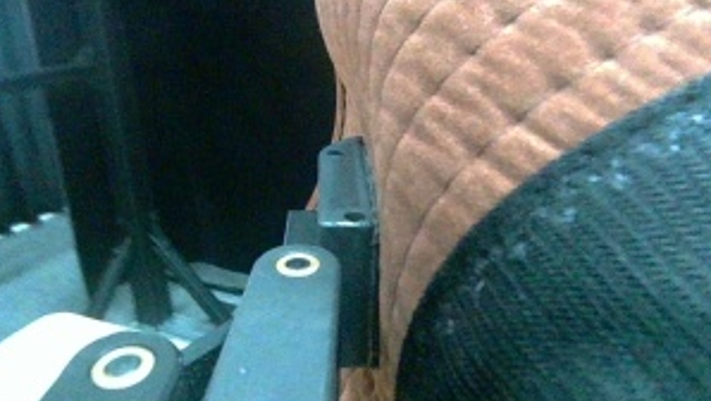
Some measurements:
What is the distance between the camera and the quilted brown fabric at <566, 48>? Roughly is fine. I'd say 7 centimetres.
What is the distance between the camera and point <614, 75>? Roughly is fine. I'd say 6 centimetres.
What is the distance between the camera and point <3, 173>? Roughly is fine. I'd say 196 centimetres.
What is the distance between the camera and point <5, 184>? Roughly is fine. I'd say 198 centimetres.
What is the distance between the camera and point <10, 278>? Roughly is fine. I'd say 186 centimetres.
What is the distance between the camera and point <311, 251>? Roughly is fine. I'd say 8 centimetres.
